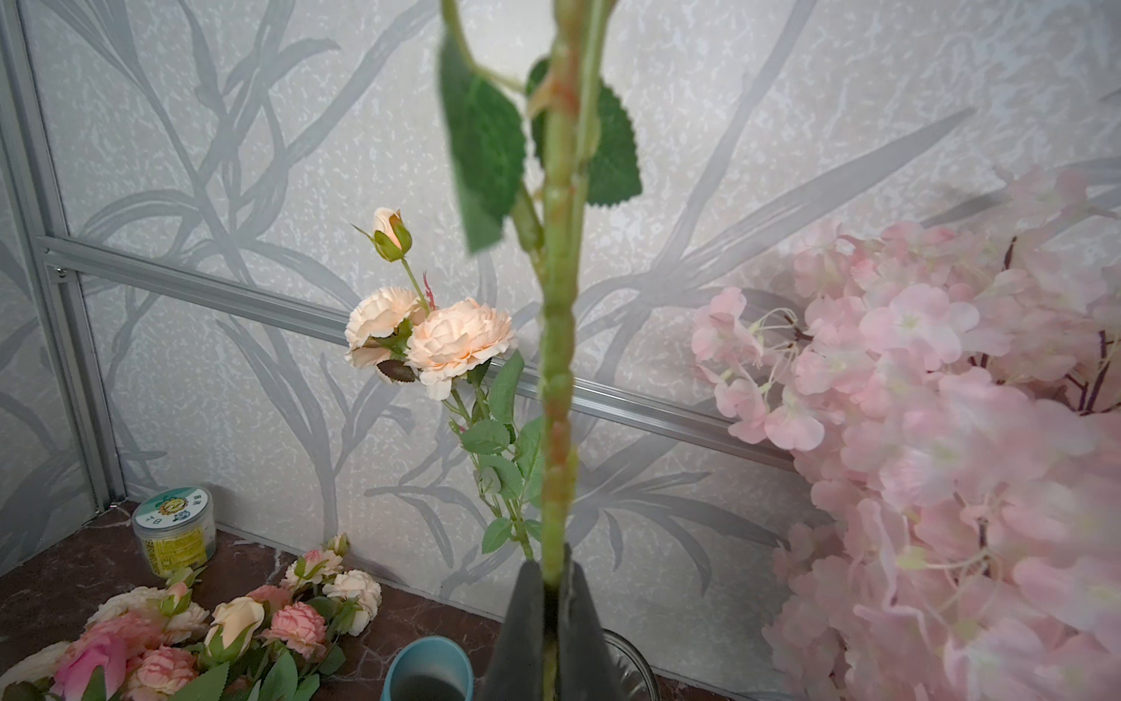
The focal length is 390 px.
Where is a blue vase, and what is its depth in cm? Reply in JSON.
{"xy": [428, 667], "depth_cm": 35.5}
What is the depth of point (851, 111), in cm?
36.1
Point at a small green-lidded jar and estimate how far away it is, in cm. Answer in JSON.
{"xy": [175, 534], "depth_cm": 54.4}
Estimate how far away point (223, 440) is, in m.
0.62
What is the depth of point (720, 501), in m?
0.52
